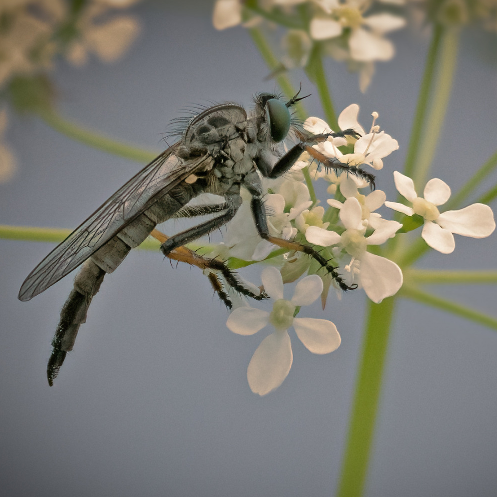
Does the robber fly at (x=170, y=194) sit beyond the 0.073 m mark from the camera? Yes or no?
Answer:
No.
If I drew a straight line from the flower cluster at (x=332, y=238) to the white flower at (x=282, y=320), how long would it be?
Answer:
Approx. 0.004 m.
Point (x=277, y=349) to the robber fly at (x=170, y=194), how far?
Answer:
Approx. 0.008 m.
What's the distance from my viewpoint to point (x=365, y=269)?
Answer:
Approx. 0.028 m.
